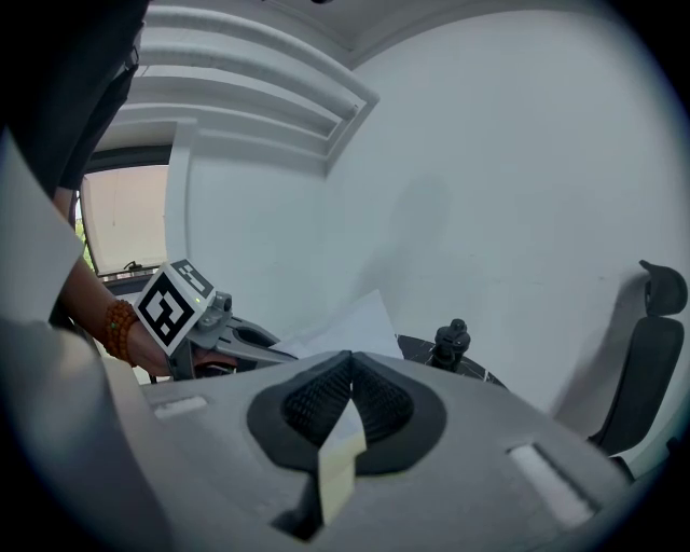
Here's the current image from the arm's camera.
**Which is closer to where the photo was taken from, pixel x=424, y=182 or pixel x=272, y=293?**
Pixel x=424, y=182, by the look of it.

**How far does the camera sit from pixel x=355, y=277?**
111.7 cm, roughly.

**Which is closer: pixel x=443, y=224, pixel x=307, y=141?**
That would be pixel x=443, y=224.

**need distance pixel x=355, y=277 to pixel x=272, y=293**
Somewhere around 60.0 cm.

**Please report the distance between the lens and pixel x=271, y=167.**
It's about 90.9 cm away.

